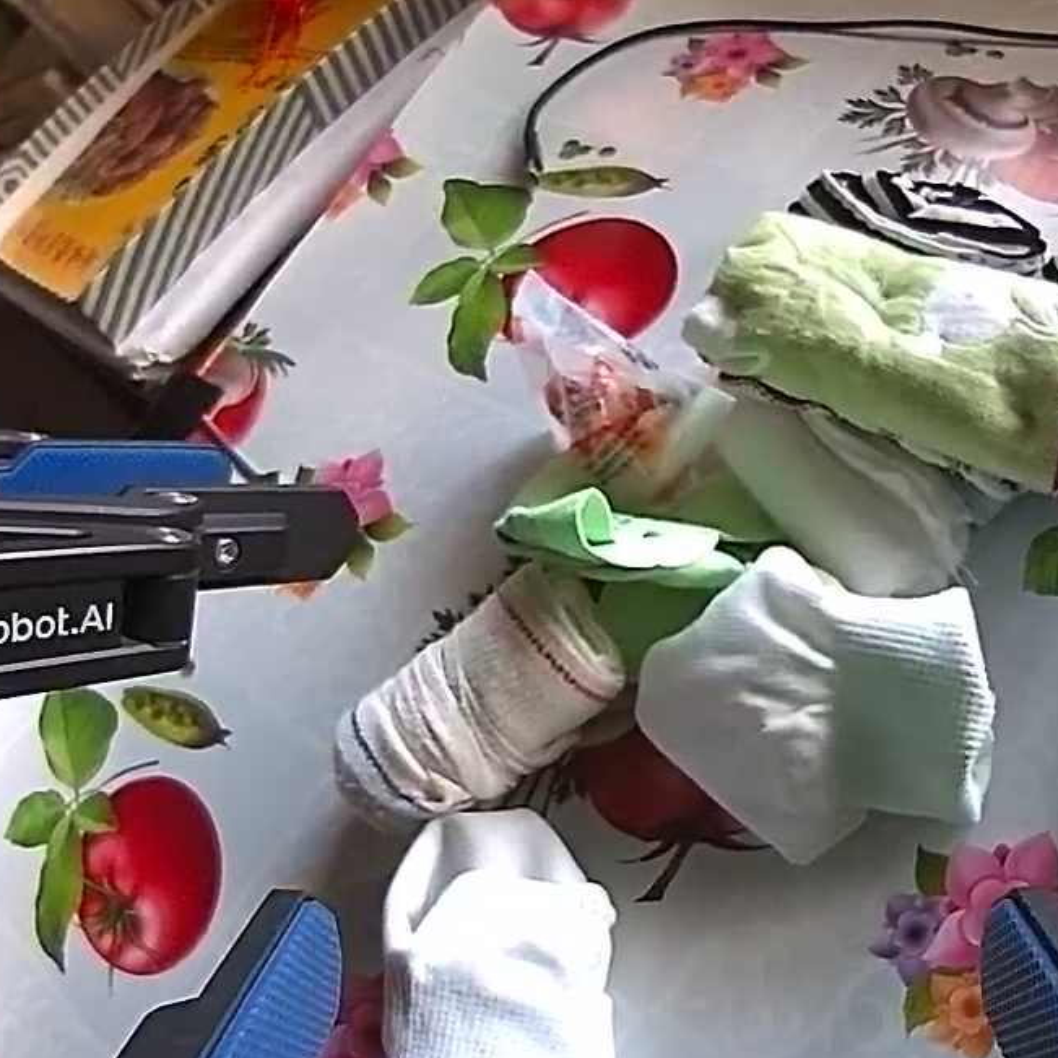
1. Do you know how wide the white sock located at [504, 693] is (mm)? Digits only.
41
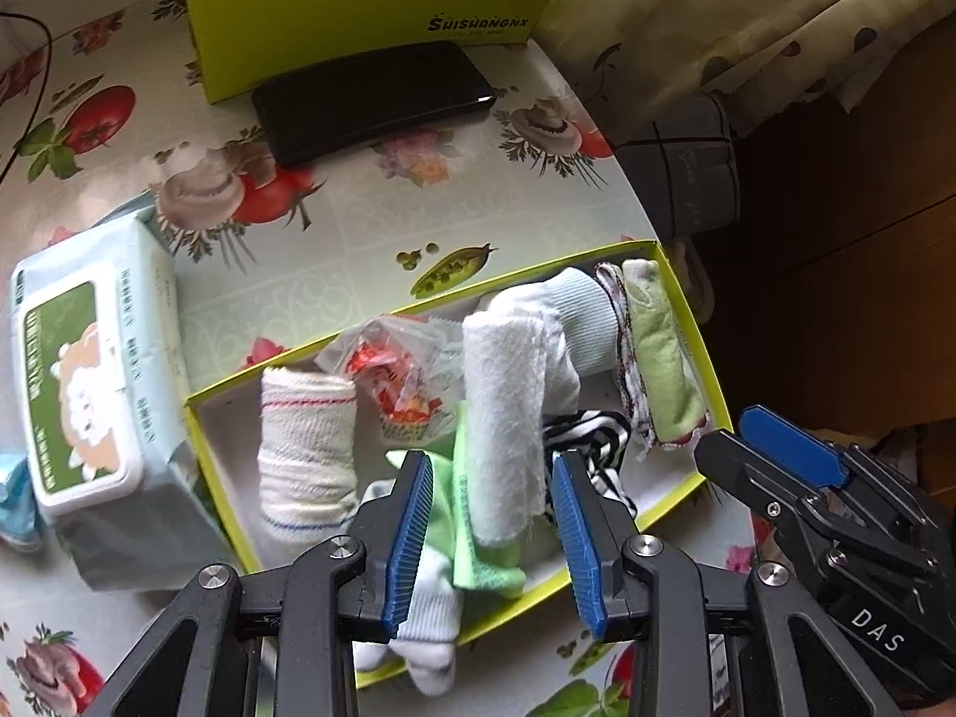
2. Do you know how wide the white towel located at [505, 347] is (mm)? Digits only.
33
